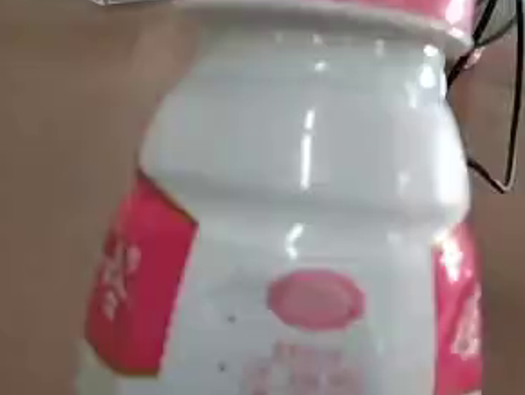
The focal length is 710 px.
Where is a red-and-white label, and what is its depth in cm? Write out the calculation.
Location: (152, 232)
Opposite edges: (114, 370), (162, 192)
Size in pixels = √((162 − 114)² + (370 − 192)²) = 184 px
Real size ≈ 2.3 cm
Depth = focal length × real size / size in pixels = 710 × 2.3 / 184 = 8.9 cm
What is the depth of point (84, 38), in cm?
92.0
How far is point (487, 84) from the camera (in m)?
1.03
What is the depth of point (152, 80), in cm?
83.2
